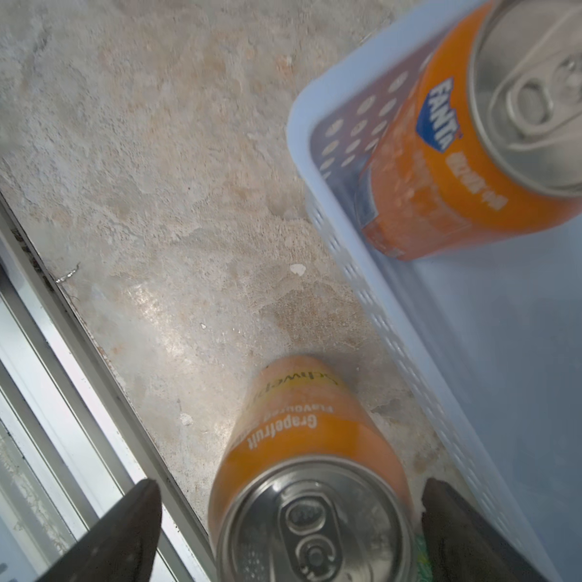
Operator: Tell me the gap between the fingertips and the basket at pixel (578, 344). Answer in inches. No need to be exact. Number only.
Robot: 8
